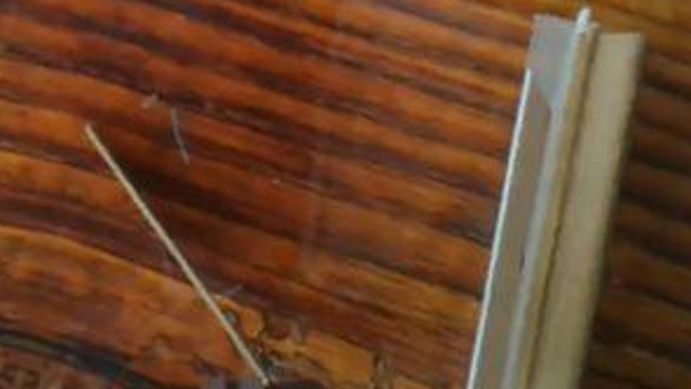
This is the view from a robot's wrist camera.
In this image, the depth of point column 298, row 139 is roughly 0.509 metres.
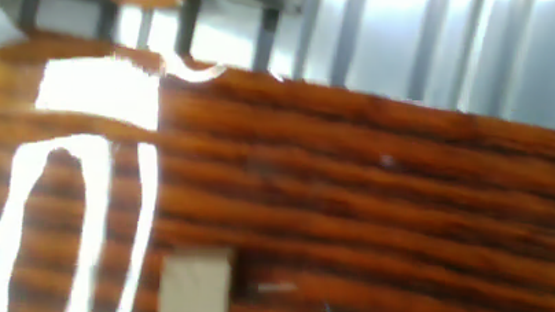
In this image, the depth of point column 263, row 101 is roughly 0.312 metres.
